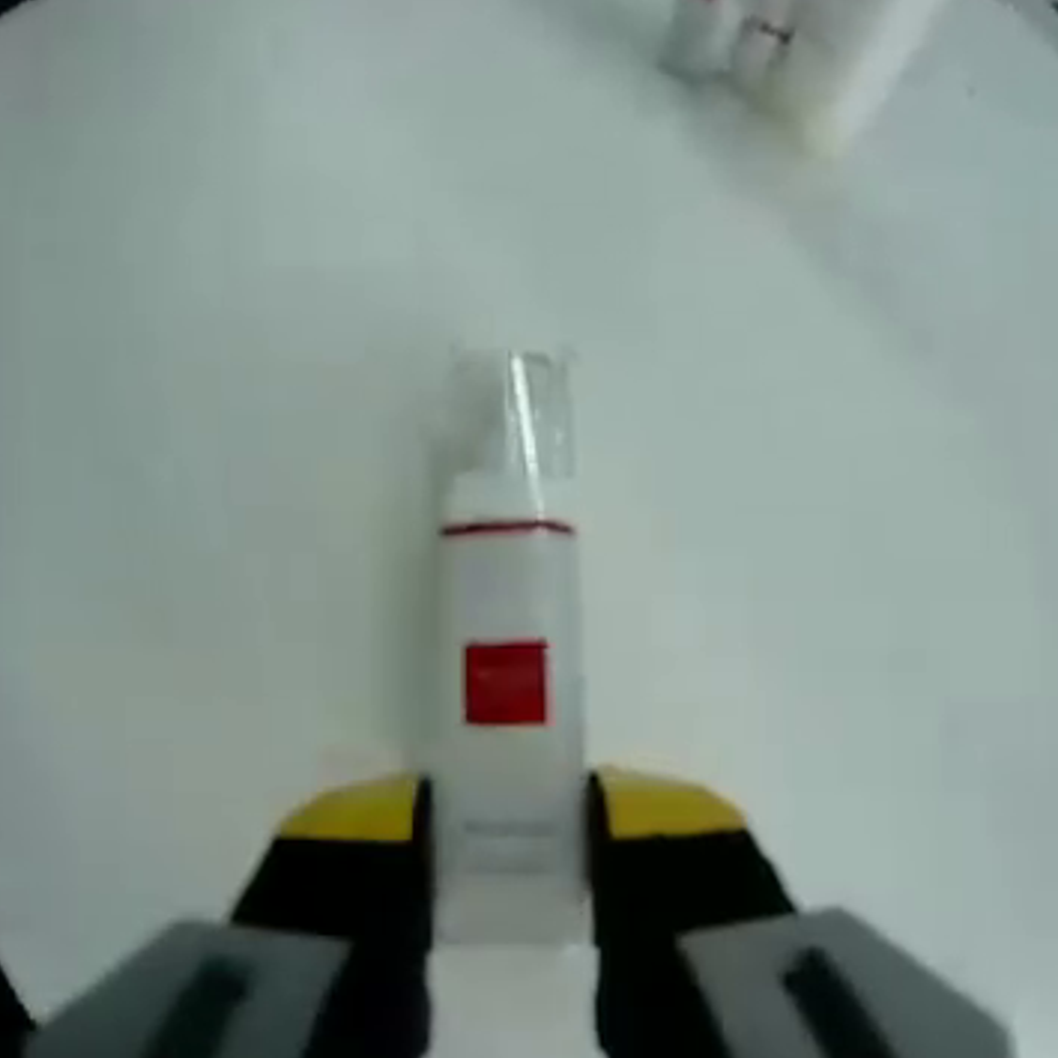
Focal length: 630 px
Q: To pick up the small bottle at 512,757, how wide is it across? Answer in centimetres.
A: ~2.5 cm
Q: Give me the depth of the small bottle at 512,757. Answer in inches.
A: ~4.0 in
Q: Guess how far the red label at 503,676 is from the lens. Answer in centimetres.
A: ~10.7 cm
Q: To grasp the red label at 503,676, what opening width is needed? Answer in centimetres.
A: ~1.4 cm
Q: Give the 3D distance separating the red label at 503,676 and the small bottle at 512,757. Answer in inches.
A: ~0.6 in
